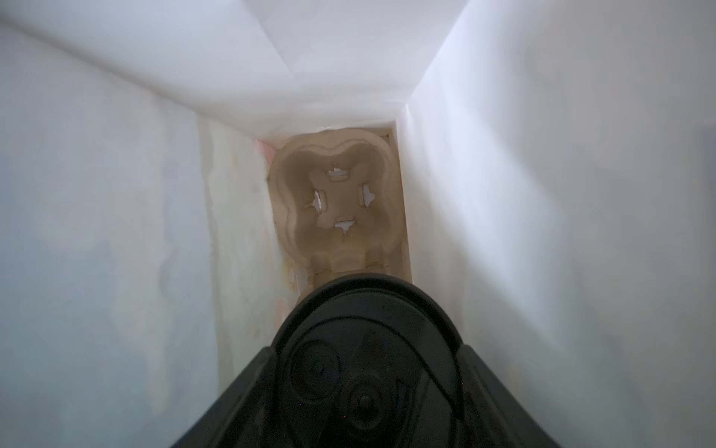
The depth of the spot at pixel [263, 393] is 7.2 cm.
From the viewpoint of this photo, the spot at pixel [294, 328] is 8.1 cm away.
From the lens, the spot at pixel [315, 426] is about 7.3 cm away.
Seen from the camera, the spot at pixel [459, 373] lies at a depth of 7.8 cm.
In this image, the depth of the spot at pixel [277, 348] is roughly 8.2 cm.
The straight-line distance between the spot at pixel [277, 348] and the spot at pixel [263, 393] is 1.2 cm.
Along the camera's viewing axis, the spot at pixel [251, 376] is 7.1 cm out.
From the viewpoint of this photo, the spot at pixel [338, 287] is 8.4 cm away.
